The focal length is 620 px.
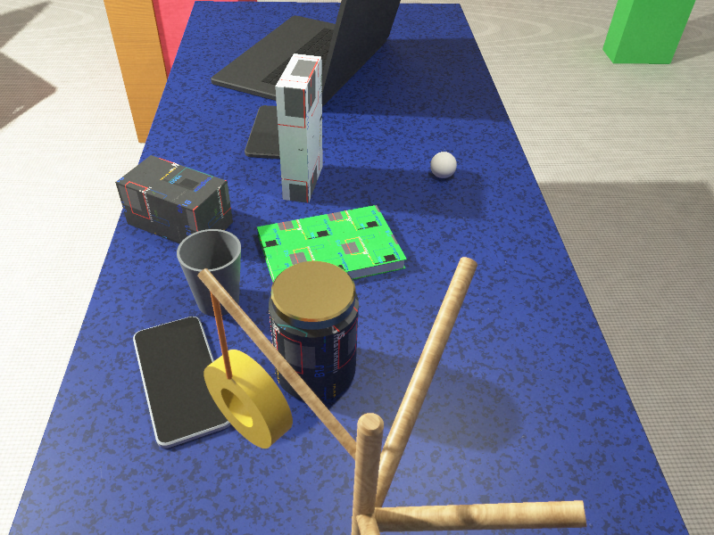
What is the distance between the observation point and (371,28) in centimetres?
114.6

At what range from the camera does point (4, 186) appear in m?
2.05

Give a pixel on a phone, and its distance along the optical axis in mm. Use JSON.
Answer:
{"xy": [178, 381], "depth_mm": 667}

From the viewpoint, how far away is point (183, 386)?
0.66m

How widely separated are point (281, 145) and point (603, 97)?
2168 mm

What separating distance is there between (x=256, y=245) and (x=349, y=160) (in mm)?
241

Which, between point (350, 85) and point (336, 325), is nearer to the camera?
point (336, 325)

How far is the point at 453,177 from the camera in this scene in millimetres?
963

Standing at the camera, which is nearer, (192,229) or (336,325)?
(336,325)

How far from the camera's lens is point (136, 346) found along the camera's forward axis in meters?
0.70

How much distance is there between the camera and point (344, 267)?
2.581 ft

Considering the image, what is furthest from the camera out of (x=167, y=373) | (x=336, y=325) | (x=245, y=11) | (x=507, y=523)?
(x=245, y=11)

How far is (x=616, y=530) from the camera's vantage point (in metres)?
0.57

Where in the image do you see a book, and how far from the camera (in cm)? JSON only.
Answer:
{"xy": [334, 242], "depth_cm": 82.0}

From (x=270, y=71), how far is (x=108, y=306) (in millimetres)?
604

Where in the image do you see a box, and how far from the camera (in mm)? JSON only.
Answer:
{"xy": [173, 200], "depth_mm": 787}

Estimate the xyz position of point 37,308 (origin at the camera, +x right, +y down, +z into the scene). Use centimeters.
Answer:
(-85.7, 11.1, 167.6)

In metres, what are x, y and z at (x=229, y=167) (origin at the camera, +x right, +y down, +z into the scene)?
(-0.197, -0.155, 0.965)

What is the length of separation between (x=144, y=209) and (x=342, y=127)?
0.39 m

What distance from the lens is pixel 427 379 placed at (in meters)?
0.39
